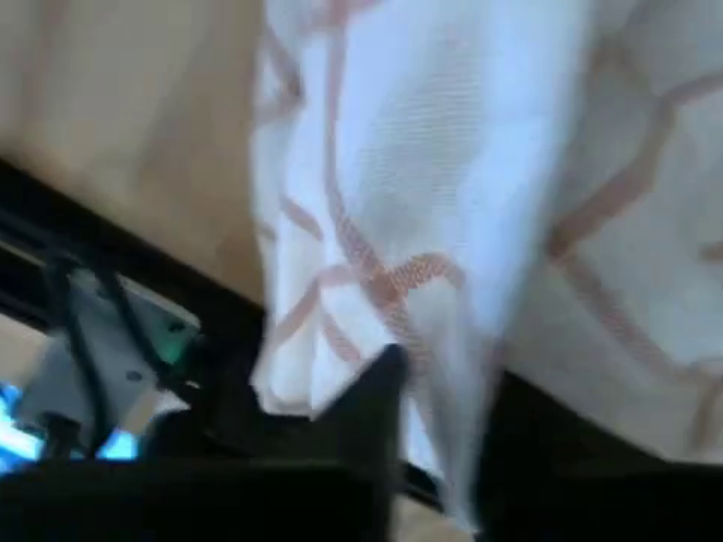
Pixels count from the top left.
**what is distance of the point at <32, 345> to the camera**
28.9 centimetres

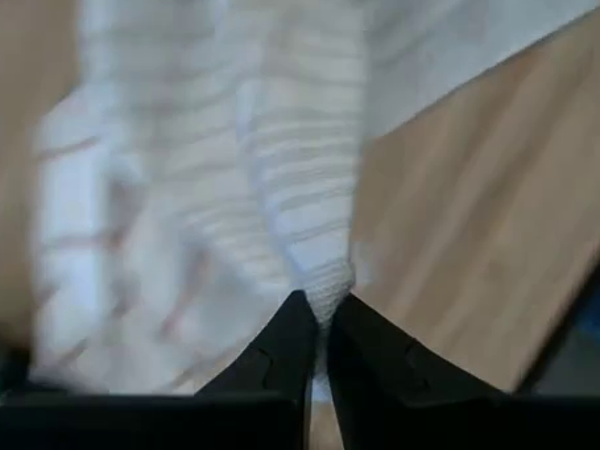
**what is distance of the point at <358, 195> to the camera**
33.9 centimetres

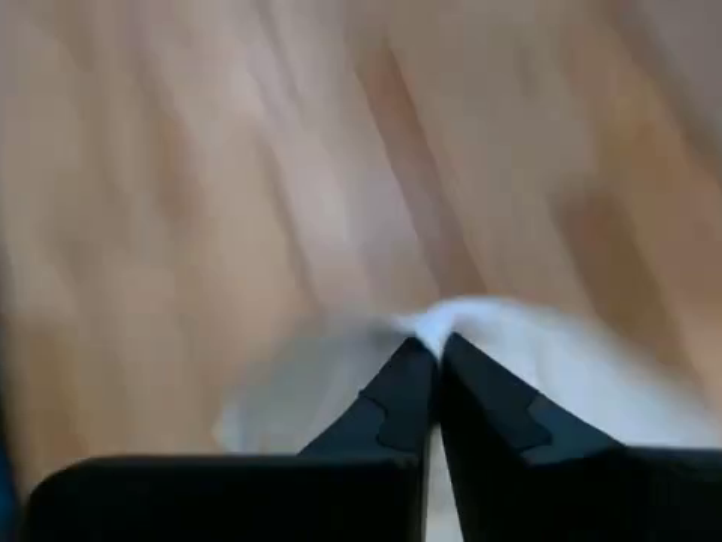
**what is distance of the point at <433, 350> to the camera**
9.2 centimetres

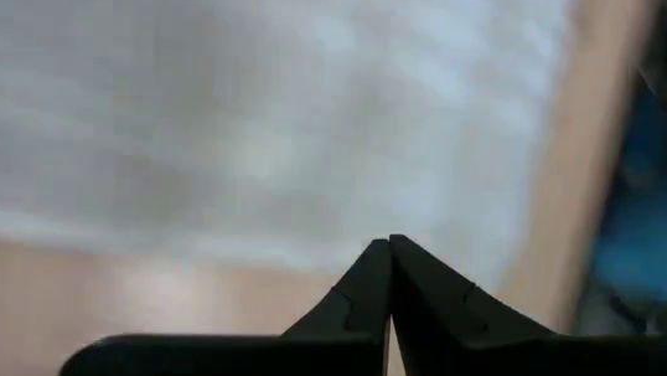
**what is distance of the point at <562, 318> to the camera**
25.4 centimetres

